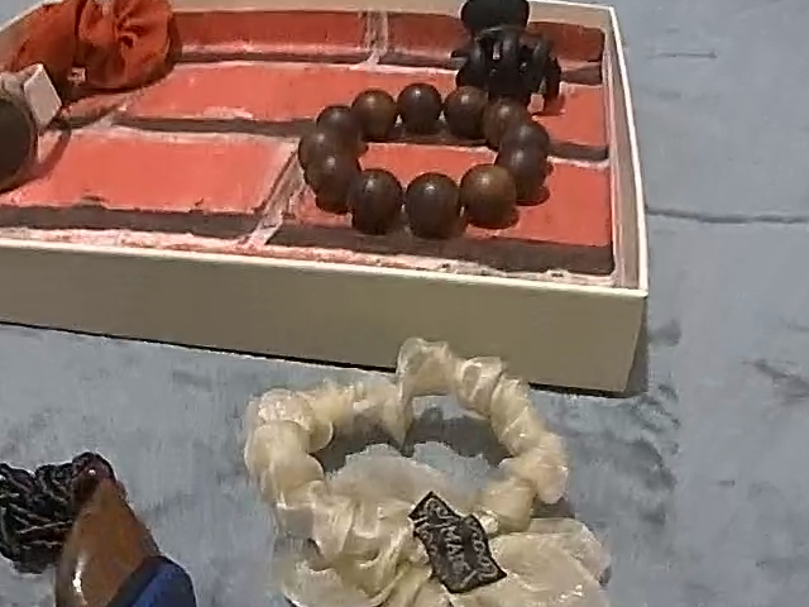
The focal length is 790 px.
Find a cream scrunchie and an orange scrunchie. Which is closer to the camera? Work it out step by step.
Cream scrunchie: pixel (349, 553), depth ≈ 14.1 cm
Orange scrunchie: pixel (96, 44), depth ≈ 31.9 cm
Compare the depths: 14.1 < 31.9
Closer: cream scrunchie
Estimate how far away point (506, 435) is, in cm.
17.1
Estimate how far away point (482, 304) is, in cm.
19.3
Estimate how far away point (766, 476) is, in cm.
19.4
